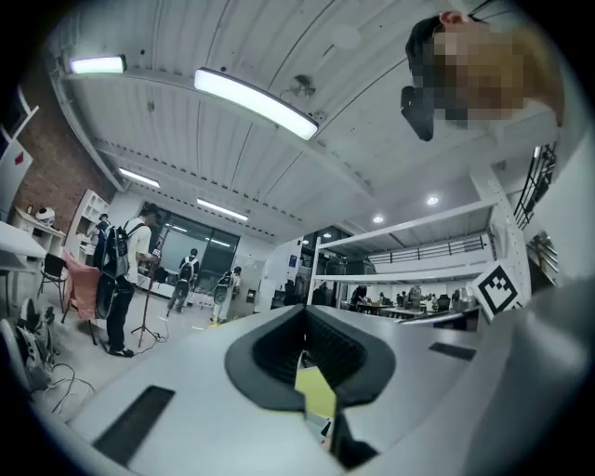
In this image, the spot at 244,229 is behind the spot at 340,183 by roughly two hundred forty-two centimetres.
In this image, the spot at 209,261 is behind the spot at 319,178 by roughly one hundred seventy-nine centimetres.
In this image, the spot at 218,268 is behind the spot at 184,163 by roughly two hundred centimetres.
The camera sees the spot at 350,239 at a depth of one hundred fifty-six centimetres.
